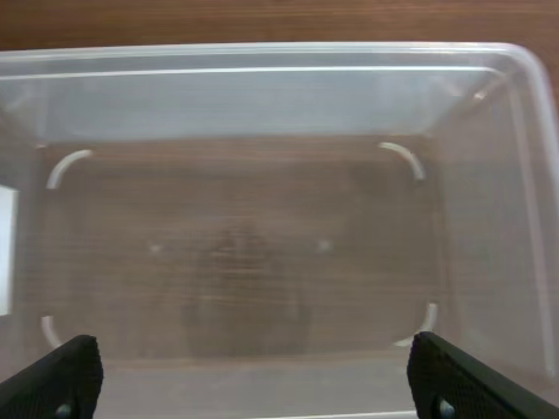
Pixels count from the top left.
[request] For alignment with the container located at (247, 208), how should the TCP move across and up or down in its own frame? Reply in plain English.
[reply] Move the gripper 0.7 cm left and 4.8 cm down.
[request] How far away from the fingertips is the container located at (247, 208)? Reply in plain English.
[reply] It's 19.6 cm.
